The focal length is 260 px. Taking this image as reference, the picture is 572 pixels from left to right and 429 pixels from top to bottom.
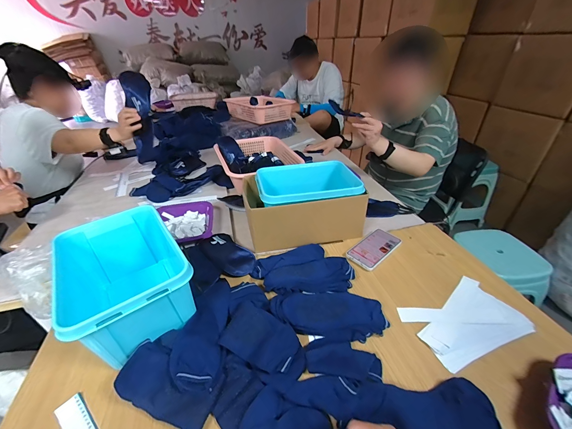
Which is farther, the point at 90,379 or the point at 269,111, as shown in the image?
the point at 269,111

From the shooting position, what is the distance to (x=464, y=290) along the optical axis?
0.588m

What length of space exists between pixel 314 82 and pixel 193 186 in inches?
62.38

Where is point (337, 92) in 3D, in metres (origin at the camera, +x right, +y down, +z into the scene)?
(0.397, -0.939, 1.969)

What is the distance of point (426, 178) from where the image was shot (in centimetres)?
125.9

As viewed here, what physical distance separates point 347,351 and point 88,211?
0.909 meters

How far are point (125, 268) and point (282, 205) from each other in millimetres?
416

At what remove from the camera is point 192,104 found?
6.697 ft

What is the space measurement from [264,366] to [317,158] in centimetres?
104.8

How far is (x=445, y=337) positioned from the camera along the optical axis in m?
0.495

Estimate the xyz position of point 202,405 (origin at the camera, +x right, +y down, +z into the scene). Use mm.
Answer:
(-127, 292, 391)

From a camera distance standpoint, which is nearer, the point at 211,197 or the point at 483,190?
the point at 211,197

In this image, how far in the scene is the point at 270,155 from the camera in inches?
46.37

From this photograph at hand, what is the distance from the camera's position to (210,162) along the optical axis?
1.170 meters

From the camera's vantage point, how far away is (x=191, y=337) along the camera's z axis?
1.496 ft

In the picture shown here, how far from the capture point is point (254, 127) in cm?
136.7

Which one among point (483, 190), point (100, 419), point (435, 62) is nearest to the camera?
point (100, 419)

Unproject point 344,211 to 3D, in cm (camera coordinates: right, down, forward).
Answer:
(15.7, -0.9, 68.4)

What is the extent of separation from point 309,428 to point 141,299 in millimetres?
316

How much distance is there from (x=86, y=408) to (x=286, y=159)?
94.1 centimetres

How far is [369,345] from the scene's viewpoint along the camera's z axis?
0.494 metres

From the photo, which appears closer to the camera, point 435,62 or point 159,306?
point 159,306

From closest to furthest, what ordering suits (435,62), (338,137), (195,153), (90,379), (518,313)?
1. (90,379)
2. (518,313)
3. (435,62)
4. (195,153)
5. (338,137)
